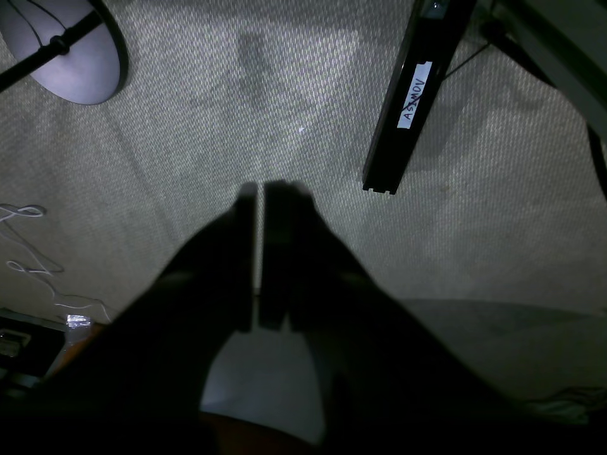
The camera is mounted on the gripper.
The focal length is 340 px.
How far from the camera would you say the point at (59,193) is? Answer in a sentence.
The camera is separated from the point at (59,193) by 96.1cm.
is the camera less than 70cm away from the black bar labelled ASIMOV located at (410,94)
Yes
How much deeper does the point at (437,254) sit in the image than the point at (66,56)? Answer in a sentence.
Compared with the point at (66,56), the point at (437,254) is farther from the lens by 26.5cm.
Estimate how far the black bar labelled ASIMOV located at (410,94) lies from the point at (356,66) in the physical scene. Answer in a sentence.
A straight line from the point at (356,66) to the black bar labelled ASIMOV located at (410,94) would be 10.5cm long.
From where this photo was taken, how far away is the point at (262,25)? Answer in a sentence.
Judging by eye, the point at (262,25) is 56.4cm from the camera.
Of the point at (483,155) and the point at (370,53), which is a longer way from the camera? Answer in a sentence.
Comparing the point at (370,53) and the point at (483,155), the more distant object is the point at (483,155).
